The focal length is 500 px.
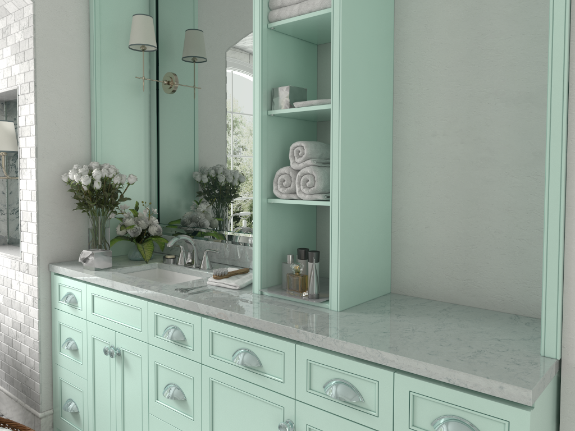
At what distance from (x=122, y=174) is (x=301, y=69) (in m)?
1.43

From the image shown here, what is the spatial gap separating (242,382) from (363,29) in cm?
157

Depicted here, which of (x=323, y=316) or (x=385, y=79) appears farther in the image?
(x=385, y=79)

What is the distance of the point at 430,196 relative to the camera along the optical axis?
225 cm

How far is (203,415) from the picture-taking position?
220 cm

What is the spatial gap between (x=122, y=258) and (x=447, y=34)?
2.41 m

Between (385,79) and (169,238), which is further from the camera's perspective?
(169,238)

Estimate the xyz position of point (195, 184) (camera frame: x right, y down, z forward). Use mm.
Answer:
(-614, -68, 3308)

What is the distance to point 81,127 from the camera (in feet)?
10.7

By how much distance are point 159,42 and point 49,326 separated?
6.68 feet

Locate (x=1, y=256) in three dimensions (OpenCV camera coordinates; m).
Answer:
(-1.97, 0.43, 3.43)

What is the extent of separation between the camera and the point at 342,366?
1715 millimetres

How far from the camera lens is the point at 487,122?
6.84 feet

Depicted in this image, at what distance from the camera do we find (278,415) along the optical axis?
1.92 meters

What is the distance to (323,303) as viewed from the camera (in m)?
2.13

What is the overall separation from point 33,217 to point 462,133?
8.33 feet

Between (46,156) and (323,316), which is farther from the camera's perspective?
(46,156)

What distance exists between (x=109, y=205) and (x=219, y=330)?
1.37m

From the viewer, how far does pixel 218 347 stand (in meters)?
2.13

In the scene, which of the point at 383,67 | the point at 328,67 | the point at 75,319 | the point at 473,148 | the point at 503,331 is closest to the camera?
the point at 503,331

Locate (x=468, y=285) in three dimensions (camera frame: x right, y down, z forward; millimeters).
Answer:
(784, 396, 2154)

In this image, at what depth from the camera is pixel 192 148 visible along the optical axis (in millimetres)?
3317

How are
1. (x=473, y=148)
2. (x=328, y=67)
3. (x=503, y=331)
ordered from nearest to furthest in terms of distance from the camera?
1. (x=503, y=331)
2. (x=473, y=148)
3. (x=328, y=67)
